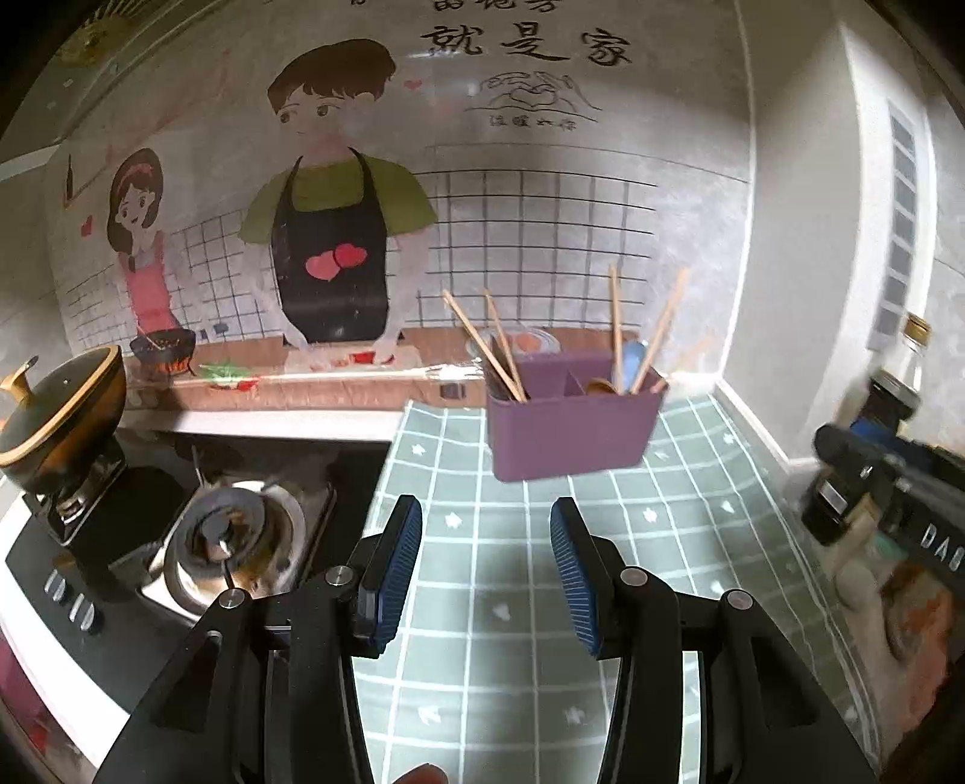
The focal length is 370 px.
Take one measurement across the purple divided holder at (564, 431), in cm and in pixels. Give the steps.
Real span ≈ 13.5 cm
Edges: (571, 352), (583, 473)
Span in pixels = √((583 − 571)² + (473 − 352)²) = 122 px
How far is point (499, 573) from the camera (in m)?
0.299
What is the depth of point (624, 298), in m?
0.427
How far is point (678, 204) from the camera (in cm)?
35.3
